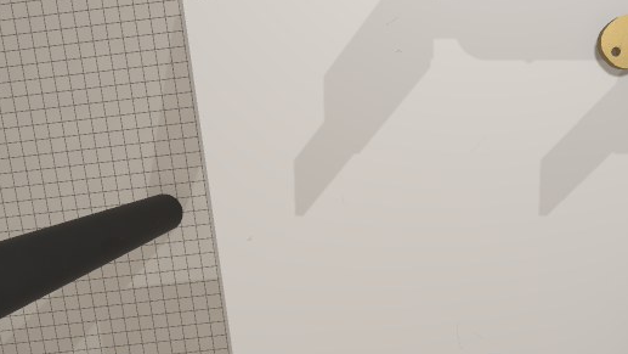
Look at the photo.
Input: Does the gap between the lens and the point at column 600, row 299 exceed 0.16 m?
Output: yes
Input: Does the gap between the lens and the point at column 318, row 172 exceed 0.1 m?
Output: yes
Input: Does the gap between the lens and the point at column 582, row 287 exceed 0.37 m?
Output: no
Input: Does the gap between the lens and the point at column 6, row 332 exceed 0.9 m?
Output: yes
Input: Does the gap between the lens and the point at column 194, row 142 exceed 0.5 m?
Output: yes
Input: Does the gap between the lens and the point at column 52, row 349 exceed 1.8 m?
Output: no
